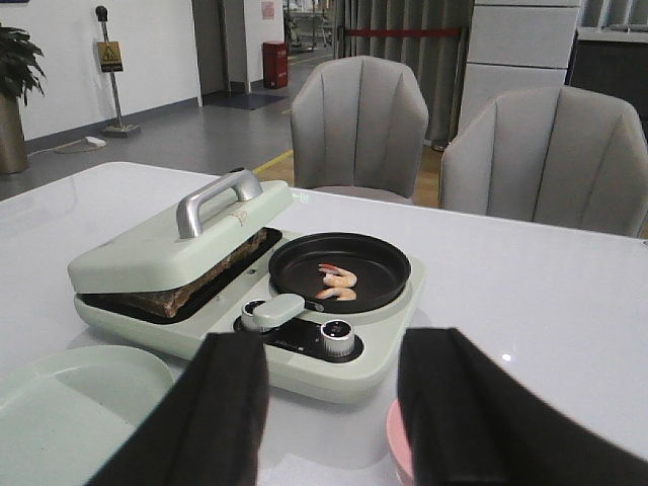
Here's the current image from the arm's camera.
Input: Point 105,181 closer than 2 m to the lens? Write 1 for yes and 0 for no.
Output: 1
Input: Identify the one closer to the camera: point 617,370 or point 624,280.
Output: Point 617,370 is in front.
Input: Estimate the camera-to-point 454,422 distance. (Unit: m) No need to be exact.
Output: It's roughly 0.08 m from the lens.
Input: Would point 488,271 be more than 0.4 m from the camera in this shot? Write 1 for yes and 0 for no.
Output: 1
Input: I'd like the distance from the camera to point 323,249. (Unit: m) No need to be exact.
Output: Roughly 0.64 m.
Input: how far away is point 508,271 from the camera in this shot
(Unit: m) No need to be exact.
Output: 0.73 m, roughly.
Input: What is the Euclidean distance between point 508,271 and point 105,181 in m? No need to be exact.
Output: About 0.81 m.
